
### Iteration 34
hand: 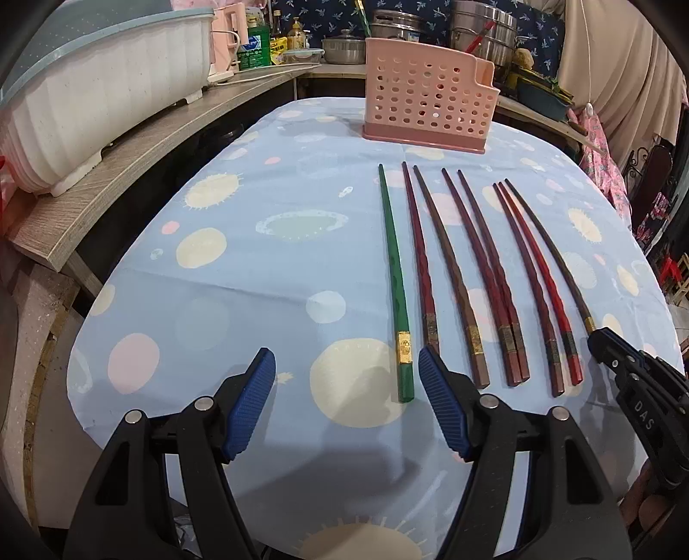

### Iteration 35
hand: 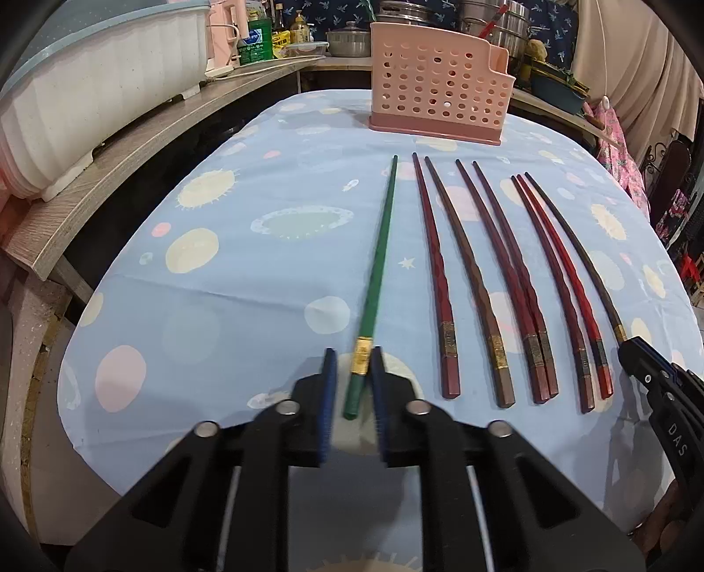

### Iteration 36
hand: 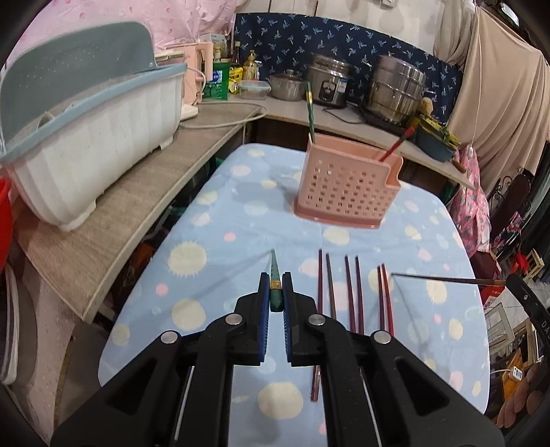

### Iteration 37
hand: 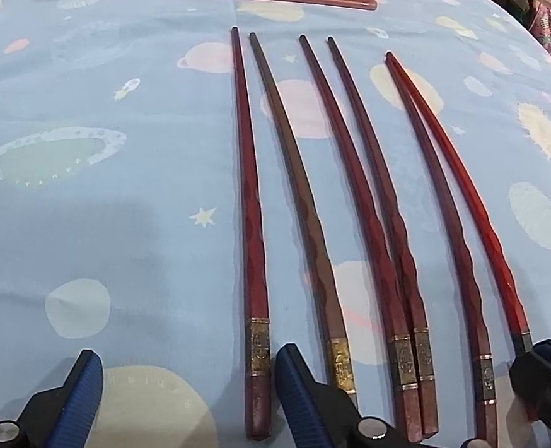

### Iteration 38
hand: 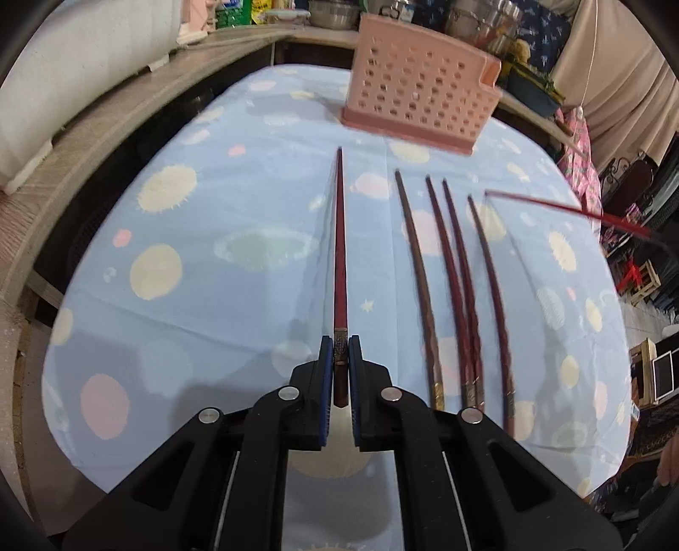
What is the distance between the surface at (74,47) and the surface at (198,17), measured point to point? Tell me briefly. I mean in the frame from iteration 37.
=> About 8.8cm apart.
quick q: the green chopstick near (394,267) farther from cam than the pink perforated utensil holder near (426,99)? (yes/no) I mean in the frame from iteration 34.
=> No
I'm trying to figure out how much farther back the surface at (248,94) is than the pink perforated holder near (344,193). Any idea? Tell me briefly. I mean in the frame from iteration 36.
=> 46.1cm more distance.
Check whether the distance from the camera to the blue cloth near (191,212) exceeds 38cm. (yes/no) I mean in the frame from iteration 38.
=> No
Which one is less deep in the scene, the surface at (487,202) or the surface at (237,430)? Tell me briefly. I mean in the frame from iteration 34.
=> The surface at (237,430).
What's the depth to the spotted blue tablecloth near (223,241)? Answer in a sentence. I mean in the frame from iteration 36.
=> That's 33.6cm.
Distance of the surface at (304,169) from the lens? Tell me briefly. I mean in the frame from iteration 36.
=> About 35.4cm from the camera.
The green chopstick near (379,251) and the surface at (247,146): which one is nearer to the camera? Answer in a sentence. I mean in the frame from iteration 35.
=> That's the green chopstick near (379,251).
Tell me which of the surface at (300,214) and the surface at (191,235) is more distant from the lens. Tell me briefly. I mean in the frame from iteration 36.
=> the surface at (300,214)
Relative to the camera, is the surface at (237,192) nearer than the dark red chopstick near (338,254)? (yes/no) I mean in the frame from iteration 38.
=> No
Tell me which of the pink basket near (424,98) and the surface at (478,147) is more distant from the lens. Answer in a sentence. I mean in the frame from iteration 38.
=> That's the surface at (478,147).
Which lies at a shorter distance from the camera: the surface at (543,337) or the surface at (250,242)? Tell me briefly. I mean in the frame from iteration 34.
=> The surface at (543,337).
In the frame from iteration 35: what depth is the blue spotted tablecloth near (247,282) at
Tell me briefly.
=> Depth: 15.7cm.
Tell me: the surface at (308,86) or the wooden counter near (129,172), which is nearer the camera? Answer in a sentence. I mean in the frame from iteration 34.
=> The wooden counter near (129,172) is in front.
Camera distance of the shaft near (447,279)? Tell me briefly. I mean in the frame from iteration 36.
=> Roughly 32.0cm.
